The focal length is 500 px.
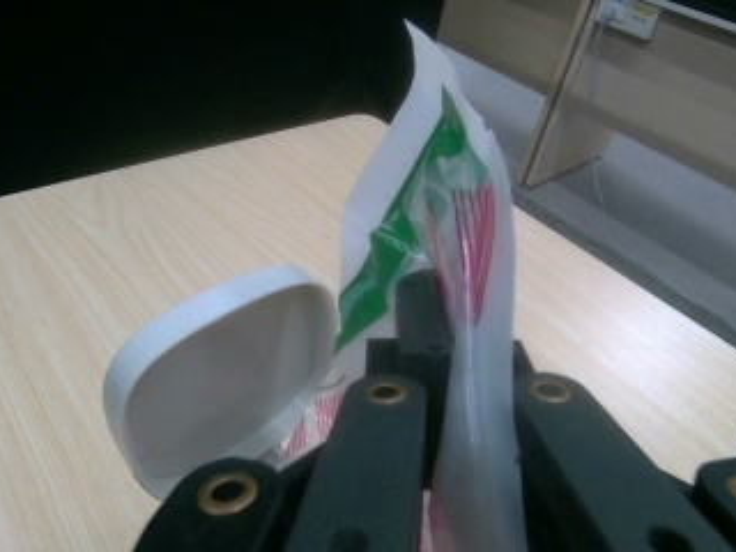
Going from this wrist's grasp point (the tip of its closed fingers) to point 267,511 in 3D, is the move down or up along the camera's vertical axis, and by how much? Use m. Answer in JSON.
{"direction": "down", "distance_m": 0.019}

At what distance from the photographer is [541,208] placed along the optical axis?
1.746 metres

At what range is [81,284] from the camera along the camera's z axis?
1.231 ft

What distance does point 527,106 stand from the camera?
79.19 inches

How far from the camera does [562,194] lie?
1835mm

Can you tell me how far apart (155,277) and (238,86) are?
64.4 cm

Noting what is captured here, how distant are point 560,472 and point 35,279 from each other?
0.412 metres

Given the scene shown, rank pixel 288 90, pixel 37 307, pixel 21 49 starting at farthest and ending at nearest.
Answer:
1. pixel 288 90
2. pixel 21 49
3. pixel 37 307

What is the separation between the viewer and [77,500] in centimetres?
26.4

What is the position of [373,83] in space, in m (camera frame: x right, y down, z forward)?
(0.015, -0.455, 1.181)

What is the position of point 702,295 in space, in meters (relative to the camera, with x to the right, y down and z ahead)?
(1.048, 0.061, 1.509)

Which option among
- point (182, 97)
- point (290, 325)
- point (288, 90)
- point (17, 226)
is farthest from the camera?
point (288, 90)

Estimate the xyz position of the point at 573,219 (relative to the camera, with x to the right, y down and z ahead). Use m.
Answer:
(0.726, -0.199, 1.726)

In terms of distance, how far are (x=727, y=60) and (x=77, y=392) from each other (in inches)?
62.23

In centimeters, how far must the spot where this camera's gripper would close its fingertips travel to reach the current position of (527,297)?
34.2

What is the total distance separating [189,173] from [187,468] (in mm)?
384

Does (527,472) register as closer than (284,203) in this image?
Yes

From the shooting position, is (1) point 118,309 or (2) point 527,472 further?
(1) point 118,309

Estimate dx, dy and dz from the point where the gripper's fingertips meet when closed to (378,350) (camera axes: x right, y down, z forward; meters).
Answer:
(-0.012, 0.007, -0.023)

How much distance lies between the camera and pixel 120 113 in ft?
2.600

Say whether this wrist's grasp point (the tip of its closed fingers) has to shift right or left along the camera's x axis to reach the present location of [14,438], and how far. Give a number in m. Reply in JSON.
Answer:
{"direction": "left", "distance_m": 0.210}

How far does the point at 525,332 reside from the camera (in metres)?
0.397

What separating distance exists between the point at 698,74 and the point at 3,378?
63.40 inches

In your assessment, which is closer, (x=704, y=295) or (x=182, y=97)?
(x=182, y=97)

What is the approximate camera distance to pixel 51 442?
0.285 metres

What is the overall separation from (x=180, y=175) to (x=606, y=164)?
2003mm

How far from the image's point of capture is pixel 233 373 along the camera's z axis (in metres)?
0.156
